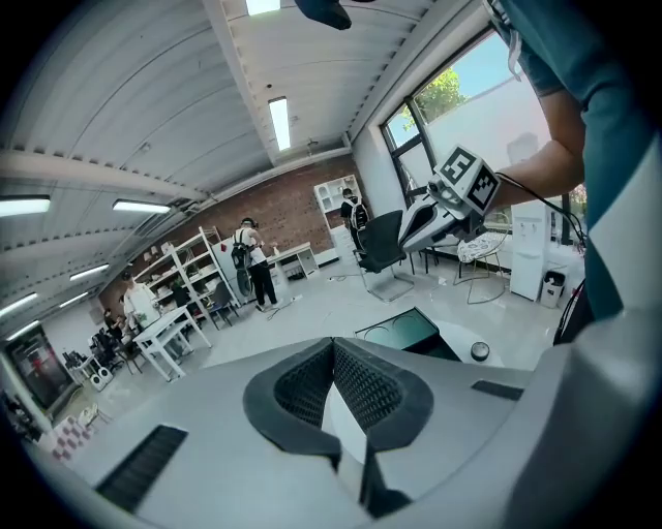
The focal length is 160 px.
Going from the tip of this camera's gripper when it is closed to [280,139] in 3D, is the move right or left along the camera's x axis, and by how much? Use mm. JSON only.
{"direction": "left", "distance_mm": 821}

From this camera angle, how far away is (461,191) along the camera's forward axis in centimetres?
17.1

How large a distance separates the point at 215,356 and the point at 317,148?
4825mm

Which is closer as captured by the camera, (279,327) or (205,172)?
(279,327)

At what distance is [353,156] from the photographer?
3.744 m

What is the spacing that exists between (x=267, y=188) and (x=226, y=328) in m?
3.300

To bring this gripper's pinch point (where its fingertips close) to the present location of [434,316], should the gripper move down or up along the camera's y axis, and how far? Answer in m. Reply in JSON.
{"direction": "down", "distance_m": 0.506}

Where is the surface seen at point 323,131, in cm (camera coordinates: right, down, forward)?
(-20.3, -284.1, 285.5)

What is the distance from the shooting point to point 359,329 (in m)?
1.606

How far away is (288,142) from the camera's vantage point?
218.4cm

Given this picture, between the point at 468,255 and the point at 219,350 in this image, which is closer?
the point at 468,255

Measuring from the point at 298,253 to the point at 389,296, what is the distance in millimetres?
2336

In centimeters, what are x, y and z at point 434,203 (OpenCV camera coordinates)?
(18.3, -10.4, 24.2)

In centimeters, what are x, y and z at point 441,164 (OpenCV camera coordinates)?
(18.4, -16.3, 20.8)

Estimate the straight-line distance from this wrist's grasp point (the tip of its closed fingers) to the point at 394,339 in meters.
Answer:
0.431

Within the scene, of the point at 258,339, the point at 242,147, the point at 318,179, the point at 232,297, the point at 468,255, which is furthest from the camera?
the point at 318,179

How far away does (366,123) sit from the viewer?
259.9 cm

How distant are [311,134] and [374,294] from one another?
11.314ft

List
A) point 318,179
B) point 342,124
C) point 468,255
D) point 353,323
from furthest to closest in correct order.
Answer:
1. point 318,179
2. point 342,124
3. point 353,323
4. point 468,255

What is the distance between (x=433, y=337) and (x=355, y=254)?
176.5 cm

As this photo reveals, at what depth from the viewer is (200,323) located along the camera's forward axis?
312.7 centimetres

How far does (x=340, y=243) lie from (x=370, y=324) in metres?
2.670

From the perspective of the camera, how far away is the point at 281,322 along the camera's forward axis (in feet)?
7.280

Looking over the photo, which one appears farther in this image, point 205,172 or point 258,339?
point 205,172

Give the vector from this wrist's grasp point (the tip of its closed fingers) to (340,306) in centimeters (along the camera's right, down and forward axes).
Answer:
(10.9, 58.9, 203.7)

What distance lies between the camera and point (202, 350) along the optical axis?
6.546ft

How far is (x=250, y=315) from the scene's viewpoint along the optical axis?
2764 mm
